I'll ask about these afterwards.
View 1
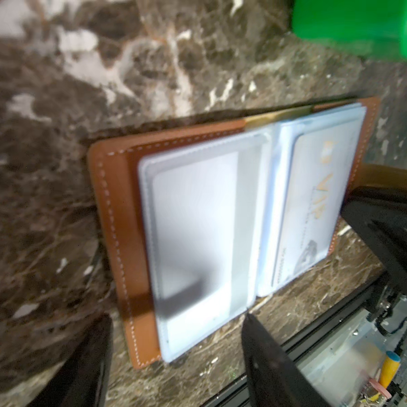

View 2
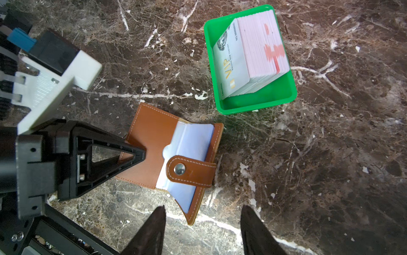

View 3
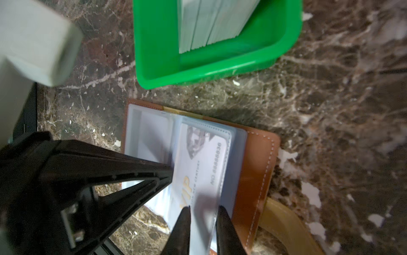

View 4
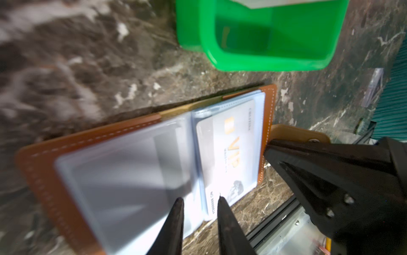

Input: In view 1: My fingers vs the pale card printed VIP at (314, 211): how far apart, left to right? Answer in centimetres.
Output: right: 8.1
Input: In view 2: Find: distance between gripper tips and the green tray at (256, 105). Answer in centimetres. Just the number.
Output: 13.0
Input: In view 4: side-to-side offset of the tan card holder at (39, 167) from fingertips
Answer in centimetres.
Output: left: 6.6
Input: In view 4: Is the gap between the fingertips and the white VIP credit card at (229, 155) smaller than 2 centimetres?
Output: No.
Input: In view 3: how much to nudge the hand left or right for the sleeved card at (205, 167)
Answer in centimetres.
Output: right: 0.3
